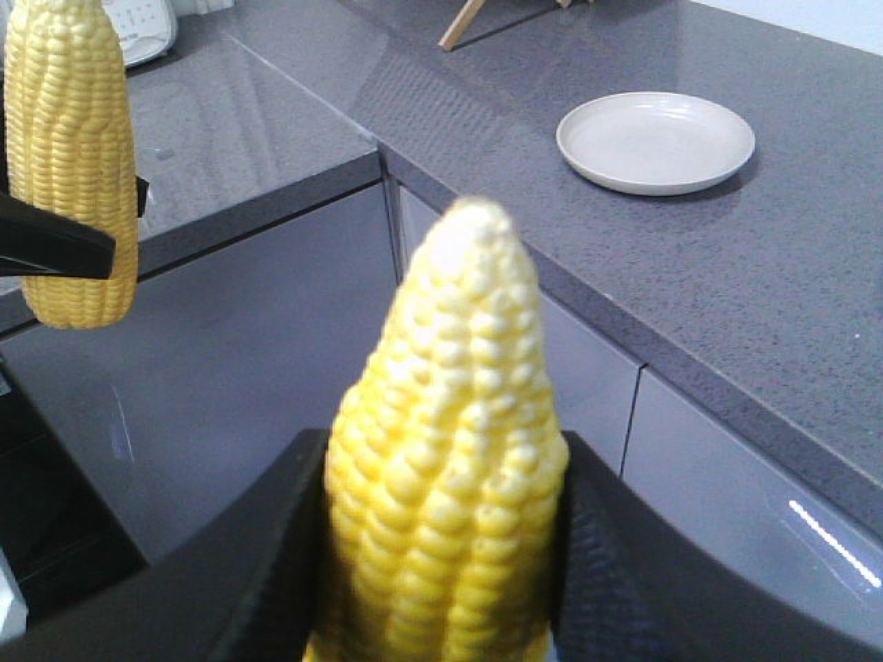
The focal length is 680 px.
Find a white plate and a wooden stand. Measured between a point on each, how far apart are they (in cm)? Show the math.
White plate: pixel (645, 144), depth: about 78.0 cm
Wooden stand: pixel (461, 21), depth: about 102.5 cm
Gap in the image plane: about 31.7 cm
Depth gap = 102.5 - 78.0 = 24.5 cm
Distance = sqrt(gap in the image plane^2 + depth gap^2) = sqrt(31.7^2 + 24.5^2) = 40.1 cm
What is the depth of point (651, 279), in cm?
60.9
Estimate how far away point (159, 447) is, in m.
0.87
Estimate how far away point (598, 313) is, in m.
0.63
